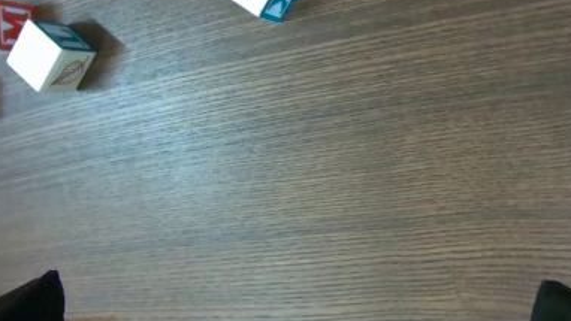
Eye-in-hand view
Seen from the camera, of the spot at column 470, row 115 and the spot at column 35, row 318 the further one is the spot at column 470, row 115.
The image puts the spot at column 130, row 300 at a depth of 31.3 cm.
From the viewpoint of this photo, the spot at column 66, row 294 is 32.9 cm away.
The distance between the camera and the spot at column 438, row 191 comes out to 24.2 cm.
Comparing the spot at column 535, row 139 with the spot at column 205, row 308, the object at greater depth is the spot at column 205, row 308.
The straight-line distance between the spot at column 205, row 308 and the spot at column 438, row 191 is 15.3 cm.
